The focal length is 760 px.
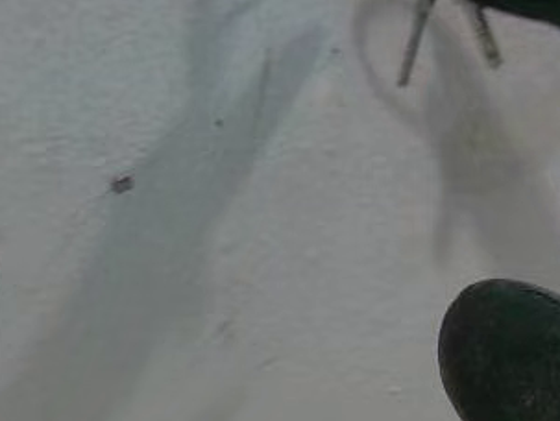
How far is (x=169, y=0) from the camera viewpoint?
252 millimetres

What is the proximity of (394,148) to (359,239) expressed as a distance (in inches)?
1.61

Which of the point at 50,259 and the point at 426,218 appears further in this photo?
the point at 426,218

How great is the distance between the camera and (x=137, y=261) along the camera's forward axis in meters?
0.287

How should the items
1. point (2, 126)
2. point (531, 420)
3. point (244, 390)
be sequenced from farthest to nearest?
point (244, 390) → point (2, 126) → point (531, 420)

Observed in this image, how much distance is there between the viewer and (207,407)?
1.090ft

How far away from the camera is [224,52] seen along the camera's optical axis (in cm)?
26.9

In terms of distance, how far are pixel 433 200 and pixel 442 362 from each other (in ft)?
0.764

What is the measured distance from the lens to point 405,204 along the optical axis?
13.01 inches

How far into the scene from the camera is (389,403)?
14.88 inches

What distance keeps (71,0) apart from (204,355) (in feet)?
0.514

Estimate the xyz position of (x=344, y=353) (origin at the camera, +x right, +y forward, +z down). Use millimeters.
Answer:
(29, 352, 66)

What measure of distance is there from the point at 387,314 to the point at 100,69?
177 mm

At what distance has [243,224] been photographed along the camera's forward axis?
30.1 cm

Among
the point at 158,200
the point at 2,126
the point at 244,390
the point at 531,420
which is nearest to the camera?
the point at 531,420

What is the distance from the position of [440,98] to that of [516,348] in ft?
0.769

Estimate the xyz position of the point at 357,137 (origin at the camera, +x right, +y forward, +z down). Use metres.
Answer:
(0.030, 0.307, -0.028)

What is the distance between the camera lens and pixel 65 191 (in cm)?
26.3

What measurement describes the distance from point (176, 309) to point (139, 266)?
0.027 meters

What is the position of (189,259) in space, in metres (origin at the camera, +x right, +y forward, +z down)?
(-0.036, 0.297, 0.020)

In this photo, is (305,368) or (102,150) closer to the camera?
(102,150)

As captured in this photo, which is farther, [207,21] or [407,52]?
[407,52]

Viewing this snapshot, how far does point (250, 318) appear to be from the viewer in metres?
0.322
